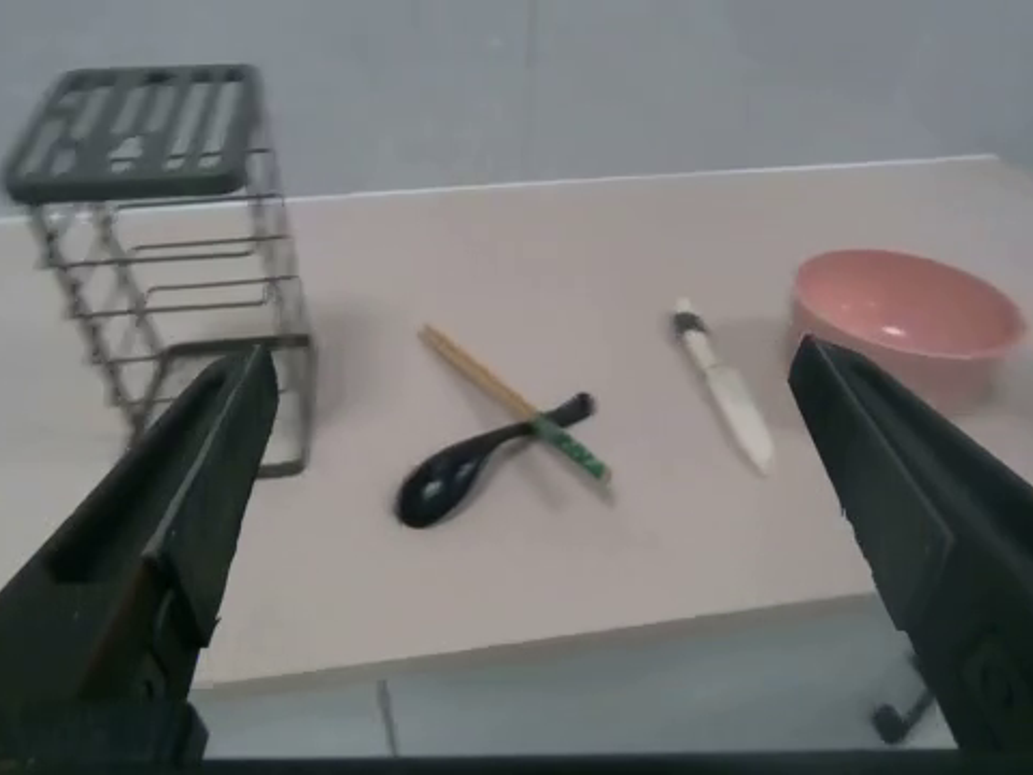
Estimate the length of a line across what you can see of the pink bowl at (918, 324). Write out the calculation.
True size ≈ 14.7 cm
Edges: (799, 270), (999, 361)
Apparent size = √((999 - 799)² + (361 - 270)²) = 220 px
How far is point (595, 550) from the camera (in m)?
0.405
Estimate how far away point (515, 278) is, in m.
0.660
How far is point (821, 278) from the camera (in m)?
0.550
